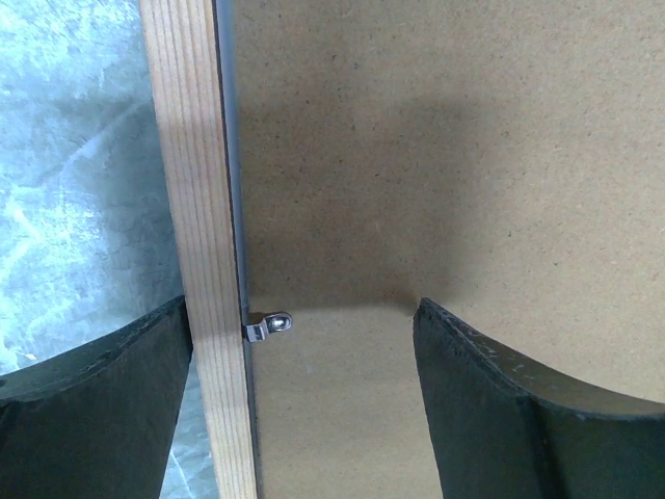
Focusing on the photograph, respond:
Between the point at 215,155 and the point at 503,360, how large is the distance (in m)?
0.08

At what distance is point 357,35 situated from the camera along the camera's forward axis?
12.1cm

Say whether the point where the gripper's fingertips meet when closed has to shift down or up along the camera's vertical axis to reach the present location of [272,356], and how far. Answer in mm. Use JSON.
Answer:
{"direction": "down", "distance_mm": 22}

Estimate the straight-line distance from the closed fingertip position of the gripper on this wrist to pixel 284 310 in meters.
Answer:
0.01

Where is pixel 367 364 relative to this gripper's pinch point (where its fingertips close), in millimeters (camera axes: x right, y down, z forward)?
(23, 27, 28)

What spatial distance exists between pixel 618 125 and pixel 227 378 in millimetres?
153

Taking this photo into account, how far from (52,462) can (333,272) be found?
100 mm

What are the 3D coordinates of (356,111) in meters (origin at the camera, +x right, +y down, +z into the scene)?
(0.007, -0.040, 0.130)

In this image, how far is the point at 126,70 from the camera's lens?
112mm

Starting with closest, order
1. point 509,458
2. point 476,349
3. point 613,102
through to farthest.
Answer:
point 509,458 < point 476,349 < point 613,102

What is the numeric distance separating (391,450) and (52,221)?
16.5 cm

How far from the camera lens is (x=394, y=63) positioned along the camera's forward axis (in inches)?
4.97

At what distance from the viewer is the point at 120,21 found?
0.11m

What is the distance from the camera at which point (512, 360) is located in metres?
0.09

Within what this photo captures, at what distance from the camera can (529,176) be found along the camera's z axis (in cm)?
15.1

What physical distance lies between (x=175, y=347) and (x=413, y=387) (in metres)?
0.10

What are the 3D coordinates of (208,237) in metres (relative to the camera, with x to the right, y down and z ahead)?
(-0.034, -0.003, 0.123)

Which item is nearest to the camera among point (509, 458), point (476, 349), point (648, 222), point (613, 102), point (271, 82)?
point (509, 458)

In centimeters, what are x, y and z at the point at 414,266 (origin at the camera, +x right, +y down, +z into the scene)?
(2.9, 0.6, 15.9)

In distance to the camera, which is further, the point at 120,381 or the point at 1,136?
the point at 1,136

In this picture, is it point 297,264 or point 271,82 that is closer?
point 271,82

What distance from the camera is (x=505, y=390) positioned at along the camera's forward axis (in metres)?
0.08

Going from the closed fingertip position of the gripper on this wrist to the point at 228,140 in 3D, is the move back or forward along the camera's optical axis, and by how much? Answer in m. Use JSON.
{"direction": "back", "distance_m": 0.023}

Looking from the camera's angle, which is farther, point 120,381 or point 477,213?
point 477,213

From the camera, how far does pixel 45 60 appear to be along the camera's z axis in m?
0.11

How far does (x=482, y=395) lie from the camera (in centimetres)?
8.6

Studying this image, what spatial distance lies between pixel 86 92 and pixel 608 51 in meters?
0.15
